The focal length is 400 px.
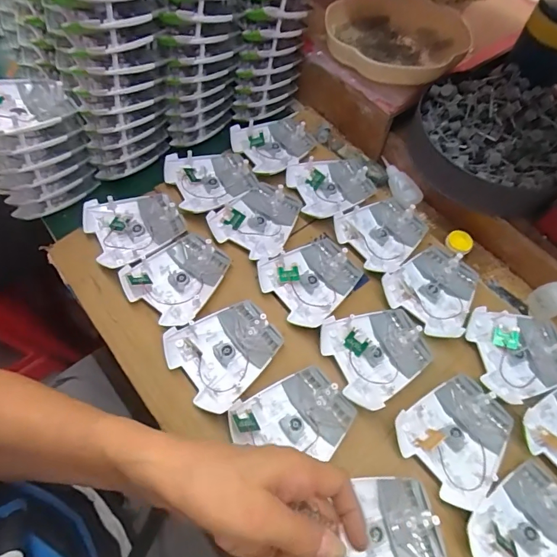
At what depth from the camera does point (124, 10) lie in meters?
0.392

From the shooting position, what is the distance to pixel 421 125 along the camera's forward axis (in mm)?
484

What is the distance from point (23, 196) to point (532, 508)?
2.071 feet

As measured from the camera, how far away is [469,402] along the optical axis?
1.360 ft

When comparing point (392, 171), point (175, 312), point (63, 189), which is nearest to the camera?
point (175, 312)

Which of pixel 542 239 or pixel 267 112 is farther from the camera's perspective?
pixel 267 112

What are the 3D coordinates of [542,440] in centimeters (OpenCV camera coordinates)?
(26.0, 15.9, 39.4)

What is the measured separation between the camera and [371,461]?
39.5 centimetres

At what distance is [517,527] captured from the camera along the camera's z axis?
371mm

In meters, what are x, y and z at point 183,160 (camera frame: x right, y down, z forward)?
(-0.127, -0.159, 0.531)

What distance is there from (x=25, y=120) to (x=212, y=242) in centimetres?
23.5

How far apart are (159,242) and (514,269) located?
17.69 inches

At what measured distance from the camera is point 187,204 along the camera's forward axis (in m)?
0.506

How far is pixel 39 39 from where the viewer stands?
462 millimetres

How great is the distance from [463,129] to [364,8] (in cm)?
26.1

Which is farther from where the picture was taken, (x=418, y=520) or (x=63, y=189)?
(x=63, y=189)

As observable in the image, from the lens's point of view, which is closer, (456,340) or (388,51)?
(456,340)

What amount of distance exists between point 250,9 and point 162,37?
0.402 feet

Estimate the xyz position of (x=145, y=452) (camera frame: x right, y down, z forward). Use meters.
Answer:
(-0.088, 0.115, 0.274)

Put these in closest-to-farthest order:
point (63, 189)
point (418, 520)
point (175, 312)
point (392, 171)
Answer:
1. point (418, 520)
2. point (175, 312)
3. point (63, 189)
4. point (392, 171)

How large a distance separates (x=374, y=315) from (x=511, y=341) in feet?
0.499

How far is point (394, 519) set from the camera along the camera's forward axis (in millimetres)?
369

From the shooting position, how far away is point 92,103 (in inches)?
17.78
